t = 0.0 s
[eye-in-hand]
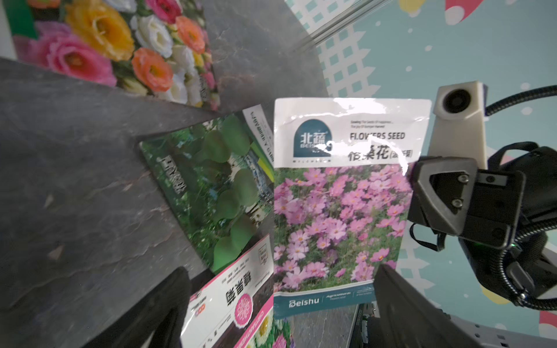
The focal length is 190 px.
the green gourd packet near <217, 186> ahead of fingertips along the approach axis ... 9.5 centimetres.
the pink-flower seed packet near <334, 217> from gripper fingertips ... 6.3 centimetres.
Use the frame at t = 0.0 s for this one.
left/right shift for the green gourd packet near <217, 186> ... 6.0 centimetres to the left.
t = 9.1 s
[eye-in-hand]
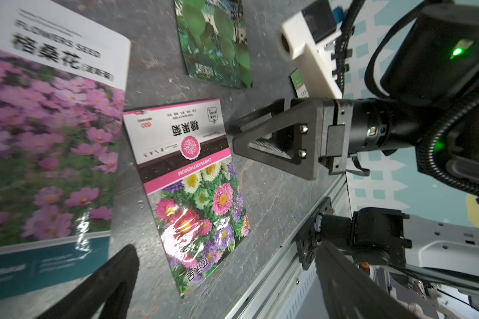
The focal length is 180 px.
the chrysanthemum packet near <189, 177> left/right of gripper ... Left.
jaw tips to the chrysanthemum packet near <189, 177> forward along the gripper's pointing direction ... 9.6 centimetres.
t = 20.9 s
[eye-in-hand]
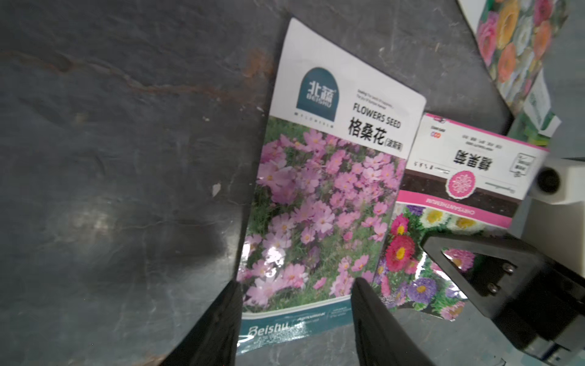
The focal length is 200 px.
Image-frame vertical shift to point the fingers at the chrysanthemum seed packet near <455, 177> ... Up.
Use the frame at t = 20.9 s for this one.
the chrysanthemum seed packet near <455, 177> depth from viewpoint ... 16.4 centimetres.
